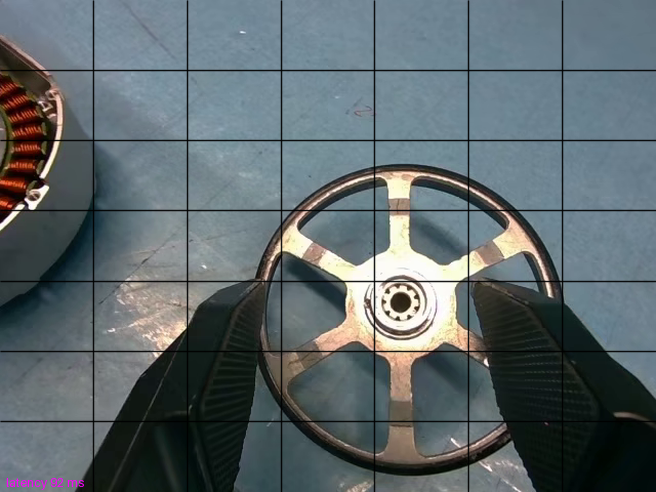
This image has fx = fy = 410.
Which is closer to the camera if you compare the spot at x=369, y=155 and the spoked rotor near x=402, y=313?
spoked rotor near x=402, y=313
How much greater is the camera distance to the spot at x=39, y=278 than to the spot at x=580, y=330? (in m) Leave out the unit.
0.042
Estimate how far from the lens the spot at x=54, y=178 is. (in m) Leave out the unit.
0.106
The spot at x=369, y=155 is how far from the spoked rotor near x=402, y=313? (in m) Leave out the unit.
0.079
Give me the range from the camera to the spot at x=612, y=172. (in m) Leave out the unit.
0.177
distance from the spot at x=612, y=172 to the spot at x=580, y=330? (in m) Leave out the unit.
0.141
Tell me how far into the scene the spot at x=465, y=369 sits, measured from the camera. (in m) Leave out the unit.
0.133
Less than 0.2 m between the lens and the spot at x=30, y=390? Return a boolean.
True
